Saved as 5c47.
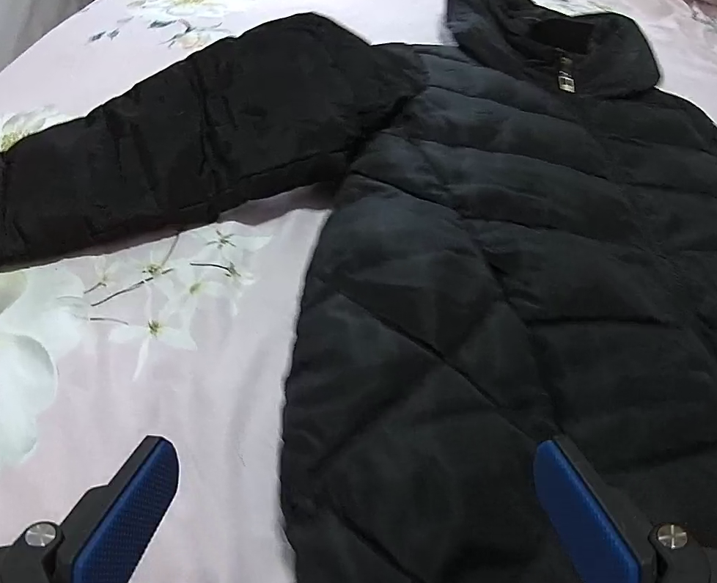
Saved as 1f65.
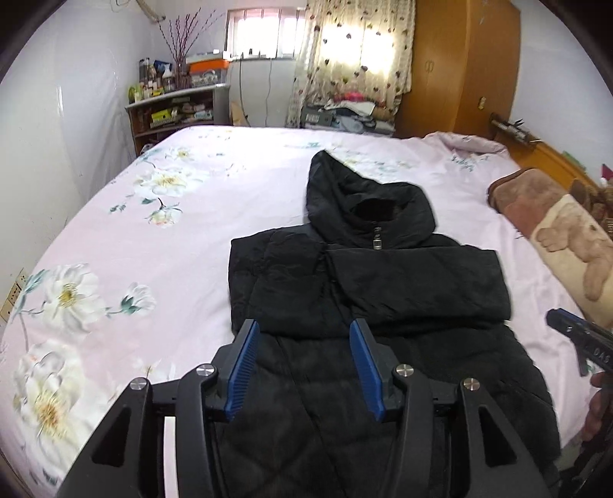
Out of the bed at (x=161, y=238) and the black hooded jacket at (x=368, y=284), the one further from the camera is the bed.
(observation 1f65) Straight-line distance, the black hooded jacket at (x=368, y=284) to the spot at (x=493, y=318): 0.240m.
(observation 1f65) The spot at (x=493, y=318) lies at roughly 0.292m from the camera.
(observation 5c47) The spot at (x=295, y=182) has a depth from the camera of 0.269m.
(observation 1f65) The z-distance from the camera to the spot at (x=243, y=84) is 1.394m.
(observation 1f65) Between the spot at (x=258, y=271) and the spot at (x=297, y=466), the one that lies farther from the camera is the spot at (x=258, y=271).
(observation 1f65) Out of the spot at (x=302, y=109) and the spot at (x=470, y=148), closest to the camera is the spot at (x=470, y=148).
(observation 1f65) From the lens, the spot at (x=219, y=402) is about 0.062m away.
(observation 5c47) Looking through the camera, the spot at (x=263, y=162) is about 0.263m away.
